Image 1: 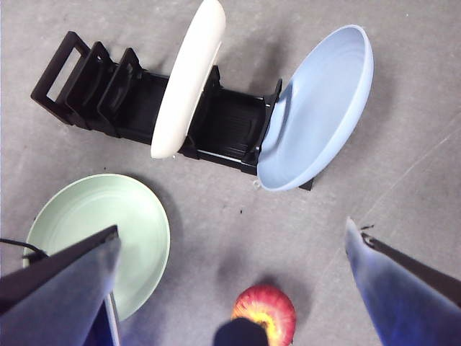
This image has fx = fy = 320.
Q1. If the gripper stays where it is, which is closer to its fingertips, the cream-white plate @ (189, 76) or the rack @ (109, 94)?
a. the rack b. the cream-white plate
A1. b

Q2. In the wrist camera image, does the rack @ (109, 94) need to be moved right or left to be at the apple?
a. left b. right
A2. b

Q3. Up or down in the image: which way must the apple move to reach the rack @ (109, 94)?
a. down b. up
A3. b

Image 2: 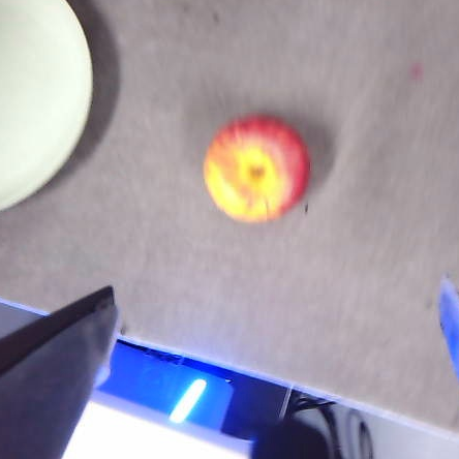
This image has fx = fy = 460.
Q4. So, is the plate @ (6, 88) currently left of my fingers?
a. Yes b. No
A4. a

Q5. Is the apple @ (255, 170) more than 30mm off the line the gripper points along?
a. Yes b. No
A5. b

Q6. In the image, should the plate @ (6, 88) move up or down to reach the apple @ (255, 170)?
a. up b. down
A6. b

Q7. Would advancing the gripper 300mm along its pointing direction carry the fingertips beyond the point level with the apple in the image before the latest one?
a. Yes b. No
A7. a

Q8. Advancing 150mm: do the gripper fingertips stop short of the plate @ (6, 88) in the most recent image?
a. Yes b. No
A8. a

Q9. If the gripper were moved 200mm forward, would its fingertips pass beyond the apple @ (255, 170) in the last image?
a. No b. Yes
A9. b

